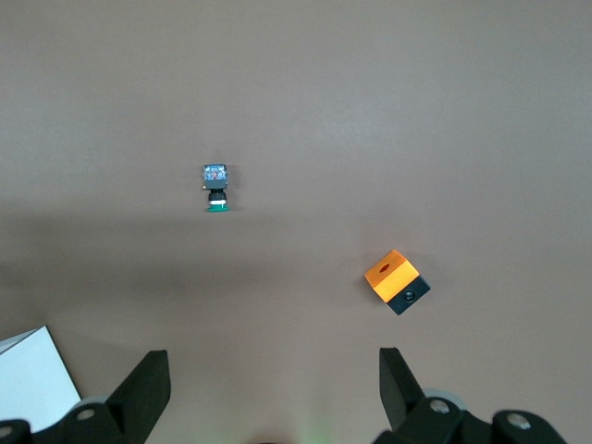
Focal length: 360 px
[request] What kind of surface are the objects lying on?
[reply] They are lying on a plain, smooth greyish-beige surface.
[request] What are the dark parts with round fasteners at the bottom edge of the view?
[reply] Your gripper's fingers.
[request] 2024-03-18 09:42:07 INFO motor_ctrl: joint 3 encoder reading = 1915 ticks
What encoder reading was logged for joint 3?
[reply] The logged encoder reading for joint 3 was 1915 ticks.
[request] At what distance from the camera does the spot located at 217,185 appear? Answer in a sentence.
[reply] The depth is 58.9 cm.
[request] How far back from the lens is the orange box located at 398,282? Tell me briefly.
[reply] Somewhere near 57.4 cm.
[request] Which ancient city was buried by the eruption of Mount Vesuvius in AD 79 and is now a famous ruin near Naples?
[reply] Pompeii was buried by that eruption of Mount Vesuvius.
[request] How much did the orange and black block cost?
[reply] Can't tell from the photo.
